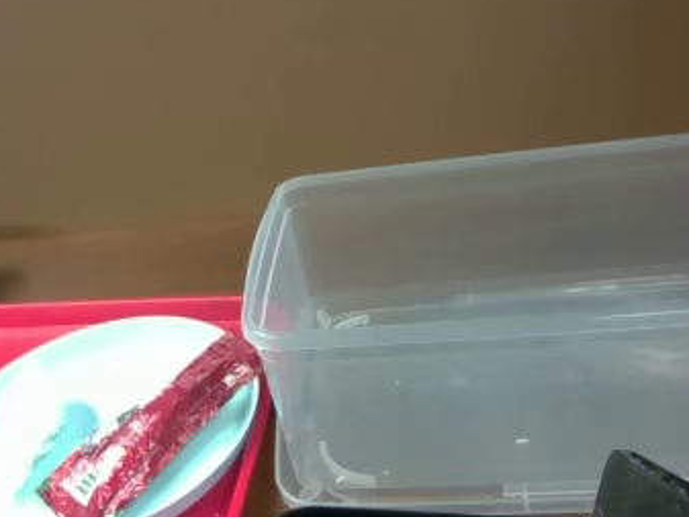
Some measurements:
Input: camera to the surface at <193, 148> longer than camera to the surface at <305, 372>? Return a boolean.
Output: True
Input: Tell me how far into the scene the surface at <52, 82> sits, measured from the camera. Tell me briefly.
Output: Approximately 590 mm.
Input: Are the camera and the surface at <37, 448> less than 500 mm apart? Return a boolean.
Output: True
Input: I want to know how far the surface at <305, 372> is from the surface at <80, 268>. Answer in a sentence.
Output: I get 378 mm.
